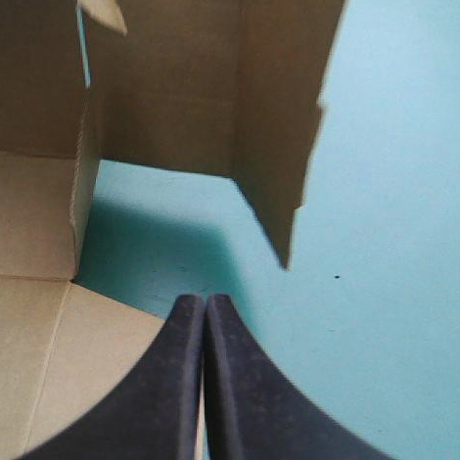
If I want the fingers aimed exactly at the box at (2, 349), how do I shift them without going forward? 12.3 centimetres to the left; 11.8 centimetres down
how far do I still have to push forward to be even with the box at (2, 349) About 14.5 centimetres
